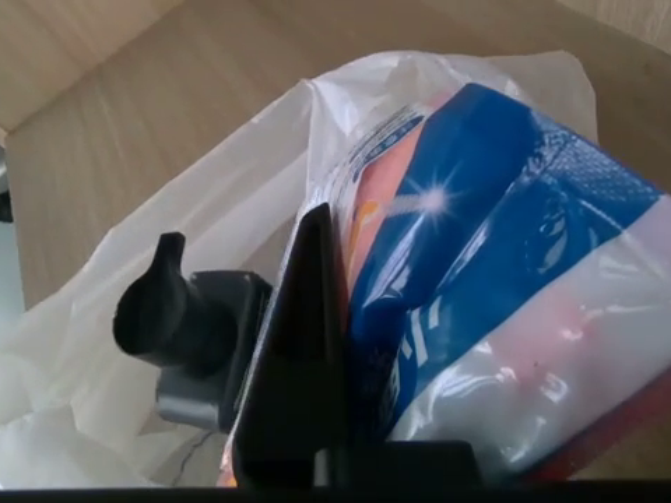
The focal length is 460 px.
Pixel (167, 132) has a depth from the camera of 16 inches.
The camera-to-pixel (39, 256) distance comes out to 15 inches.
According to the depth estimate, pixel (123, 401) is 10 inches from the camera.
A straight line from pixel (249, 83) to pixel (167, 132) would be 3 inches long.
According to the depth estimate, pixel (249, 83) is 16 inches from the camera.
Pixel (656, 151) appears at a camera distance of 11 inches.
